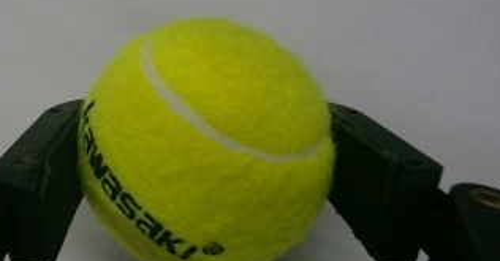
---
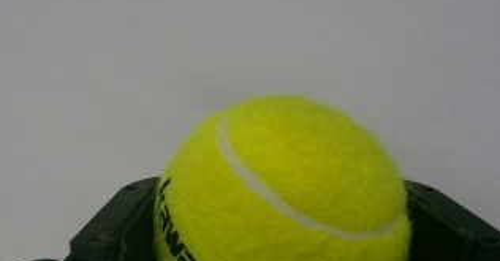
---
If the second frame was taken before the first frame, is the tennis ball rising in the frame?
yes
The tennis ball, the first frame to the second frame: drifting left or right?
right
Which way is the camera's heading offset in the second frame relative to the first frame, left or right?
left
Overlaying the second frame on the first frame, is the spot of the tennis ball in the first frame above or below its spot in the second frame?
above
